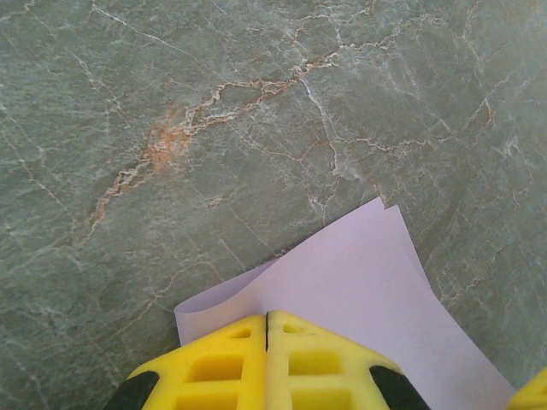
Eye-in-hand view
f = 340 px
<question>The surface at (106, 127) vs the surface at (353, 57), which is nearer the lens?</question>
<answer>surface at (106, 127)</answer>
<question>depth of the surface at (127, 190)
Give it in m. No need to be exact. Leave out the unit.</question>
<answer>0.09</answer>
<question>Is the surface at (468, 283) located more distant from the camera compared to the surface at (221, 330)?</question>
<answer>Yes.</answer>
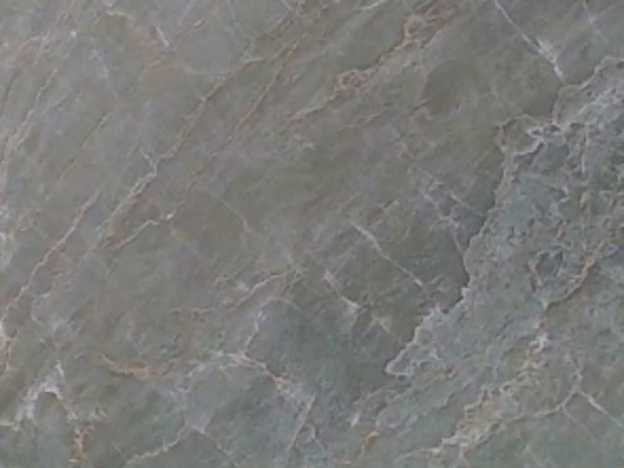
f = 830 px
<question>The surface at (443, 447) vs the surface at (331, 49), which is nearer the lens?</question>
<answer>surface at (443, 447)</answer>
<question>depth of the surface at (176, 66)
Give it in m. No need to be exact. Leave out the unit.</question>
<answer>0.26</answer>
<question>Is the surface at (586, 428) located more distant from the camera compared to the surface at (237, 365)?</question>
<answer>No.</answer>
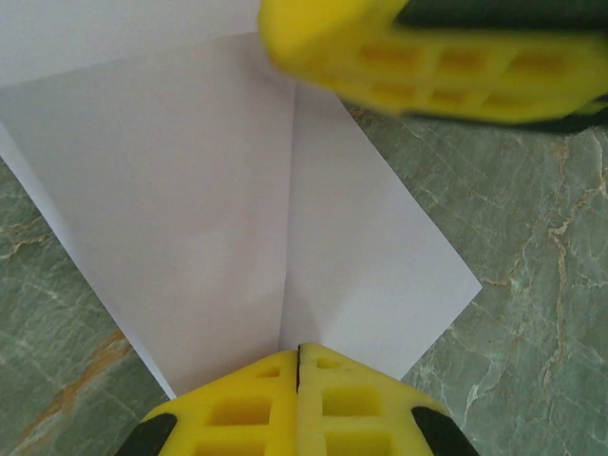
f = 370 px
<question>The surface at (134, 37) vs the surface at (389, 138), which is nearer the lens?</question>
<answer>surface at (134, 37)</answer>
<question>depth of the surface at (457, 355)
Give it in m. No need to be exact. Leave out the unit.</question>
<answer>0.11</answer>
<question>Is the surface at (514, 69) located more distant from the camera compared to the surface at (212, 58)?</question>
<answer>No.</answer>
